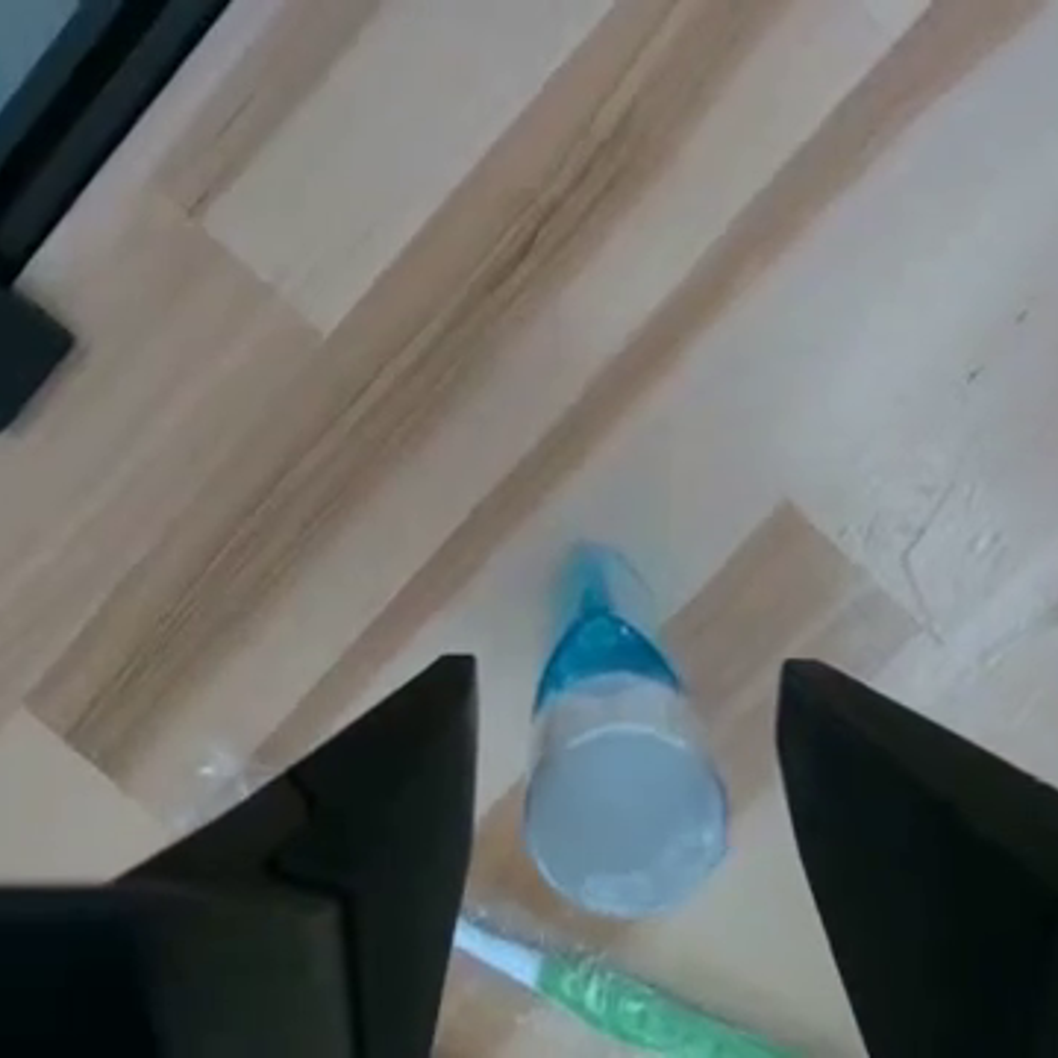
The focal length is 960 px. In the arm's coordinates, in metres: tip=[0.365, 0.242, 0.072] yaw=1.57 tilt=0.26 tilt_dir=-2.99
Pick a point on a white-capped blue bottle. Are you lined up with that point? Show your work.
White-capped blue bottle: pixel (627, 797)
Where the gripper would land: (630, 695)
Error right in the picture: about -0.001 m
Error up in the picture: about -0.009 m
Picture right, in the arm's axes = (cos(yaw), sin(yaw)) = (cos(1.57), sin(1.57)) = (0.001, 1.000)
Picture up, in the arm's axes = (-sin(yaw), cos(yaw)) = (-1.000, 0.001)
Move = error right * picture right + error up * picture up = -0.001 * (0.001, 1.000) + (-0.009) * (-1.000, 0.001) = (0.009, -0.001) m
New position = tip + move = (0.365, 0.242) + (0.009, -0.001) = (0.374, 0.241) m
Length of the move = sqrt(0.009^2 + (-0.001)^2) = 0.009 m
Lined up (within 0.02 m)? 0.009 < 0.02, so yes
